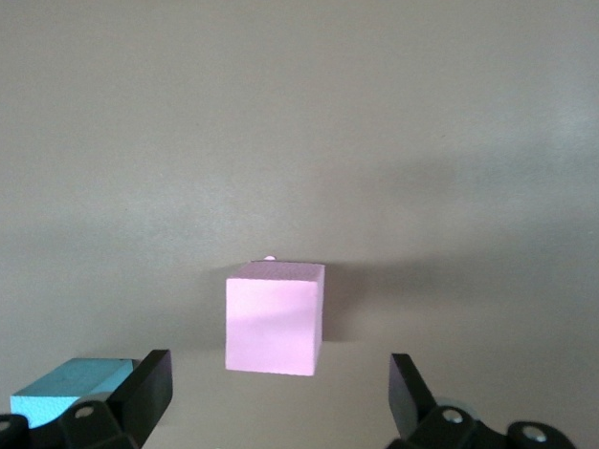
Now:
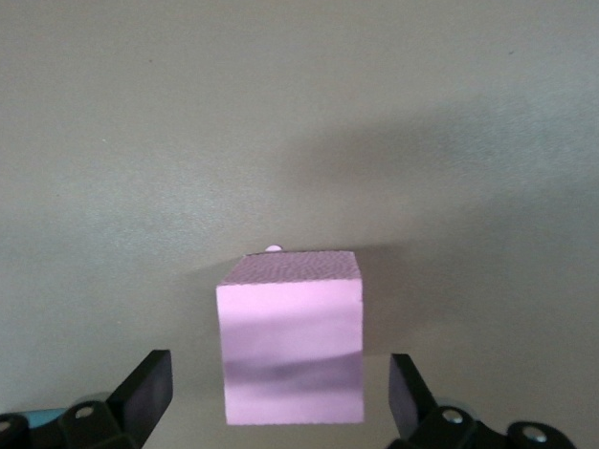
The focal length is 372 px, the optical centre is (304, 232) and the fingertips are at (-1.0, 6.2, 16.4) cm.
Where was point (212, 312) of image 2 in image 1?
[222, 298]
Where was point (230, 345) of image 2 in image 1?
[232, 319]
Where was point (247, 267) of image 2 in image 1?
[248, 268]
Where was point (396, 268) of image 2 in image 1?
[354, 280]
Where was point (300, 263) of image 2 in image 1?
[285, 269]
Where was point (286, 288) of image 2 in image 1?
[272, 284]
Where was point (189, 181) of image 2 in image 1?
[216, 206]
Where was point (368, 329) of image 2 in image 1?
[326, 320]
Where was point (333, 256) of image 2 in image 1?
[308, 266]
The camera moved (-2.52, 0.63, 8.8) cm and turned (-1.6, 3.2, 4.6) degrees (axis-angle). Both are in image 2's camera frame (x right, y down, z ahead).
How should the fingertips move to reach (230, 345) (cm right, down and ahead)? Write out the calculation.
Same point in image 1: (232, 319)
Lens distortion: small
Without the rotation = (232, 319) rotated by (1.6, -3.2, -4.6) degrees = (218, 315)
Shift in y = 315 - 345 = -30 px
Pixels from centre = 315 - 232 = 83 px
Depth = (focal length · move down - pixels from centre · move ahead) / shift = (372 · 0.63 - 83 · 8.8) / (-30) = (234.36 - 730.4) / (-30) = -496.04 / (-30) = 16.5 cm
Right of the camera = (x - centre x) · depth / focal length = (230 - 304) · 16.5 / 372 = -3.3 cm
Down from the camera = (y - centre y) · depth / focal length = (345 - 232) · 16.5 / 372 = 5.0 cm
Offset = (right, down, depth) - fingertips = (-3.3, 5.0, 16.5) - (-1.0, 6.2, 16.4) = (-2.3, -1.2, 0.1) cm
Between the fingers? maybe
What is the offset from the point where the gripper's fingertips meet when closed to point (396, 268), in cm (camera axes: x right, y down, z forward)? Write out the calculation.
Same point in image 1: (354, 280)
Lens distortion: small
Without the rotation = (354, 280) rotated by (1.6, -3.2, -4.6) degrees = (336, 266)
Shift in x = 336 - 396 = -60 px
Pixels from centre = 336 - 304 = 32 px
Depth = (focal length · move right - pixels from centre · move ahead) / shift = (372 · (-2.52) - 32 · 8.8) / (-60) = (-937.44 - 281.6) / (-60) = -1219.04 / (-60) = 20.3 cm
Right of the camera = (x - centre x) · depth / focal length = (396 - 304) · 20.3 / 372 = 5.0 cm
Down from the camera = (y - centre y) · depth / focal length = (268 - 232) · 20.3 / 372 = 2.0 cm
Offset = (right, down, depth) - fingertips = (5.0, 2.0, 20.3) - (-1.0, 6.2, 16.4) = (6.0, -4.2, 3.9) cm
Between the fingers? no
